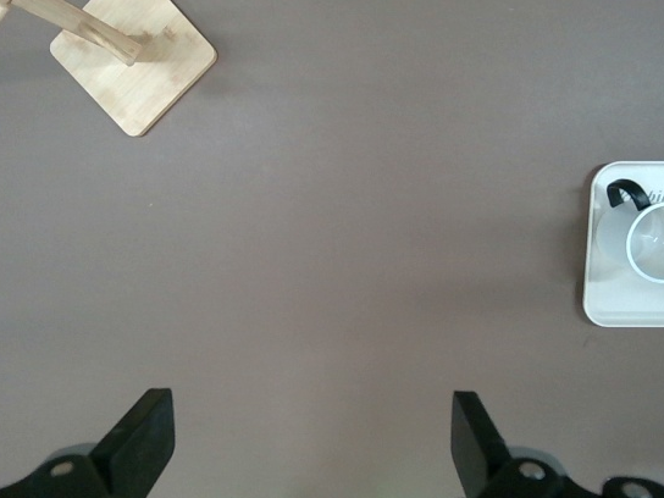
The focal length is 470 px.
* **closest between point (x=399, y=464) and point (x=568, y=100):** point (x=568, y=100)
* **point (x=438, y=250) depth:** 25 inches
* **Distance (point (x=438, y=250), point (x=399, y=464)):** 13 inches
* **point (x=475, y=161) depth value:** 24 inches
